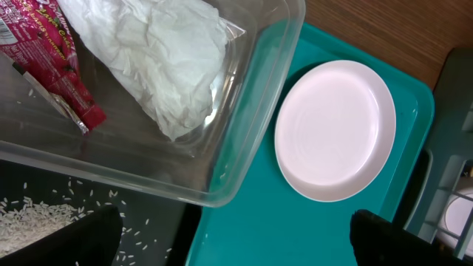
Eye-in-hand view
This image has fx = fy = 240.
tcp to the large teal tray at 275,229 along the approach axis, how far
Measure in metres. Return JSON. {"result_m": 0.17}
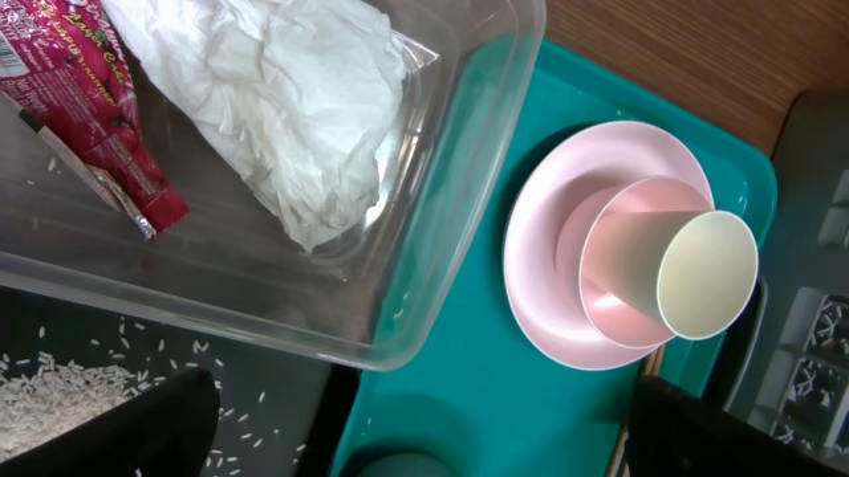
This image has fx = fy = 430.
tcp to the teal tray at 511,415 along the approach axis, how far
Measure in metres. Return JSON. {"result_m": 0.17}
